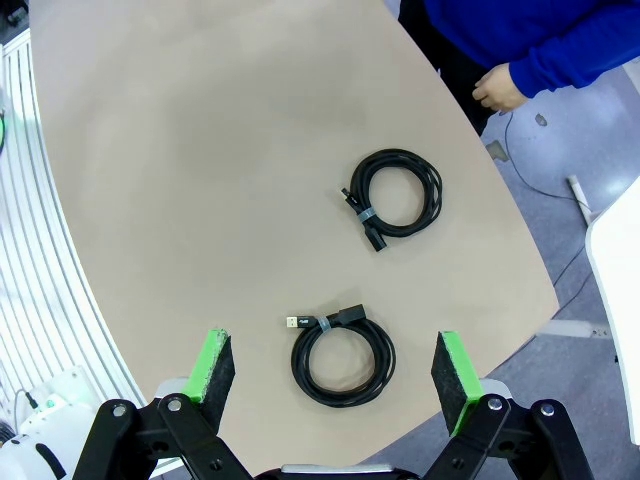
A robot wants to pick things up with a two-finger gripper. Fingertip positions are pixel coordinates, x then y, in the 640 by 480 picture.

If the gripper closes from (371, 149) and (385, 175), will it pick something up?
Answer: Yes

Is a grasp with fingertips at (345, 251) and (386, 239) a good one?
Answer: No

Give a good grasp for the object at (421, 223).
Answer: [[353, 157], [376, 193]]

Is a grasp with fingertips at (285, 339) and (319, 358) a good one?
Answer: Yes

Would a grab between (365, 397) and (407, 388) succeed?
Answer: No

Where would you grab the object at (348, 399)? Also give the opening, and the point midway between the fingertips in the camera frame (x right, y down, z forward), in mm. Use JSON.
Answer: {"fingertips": [[354, 343], [377, 316]], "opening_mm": 45, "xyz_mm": [55, 102, 443]}

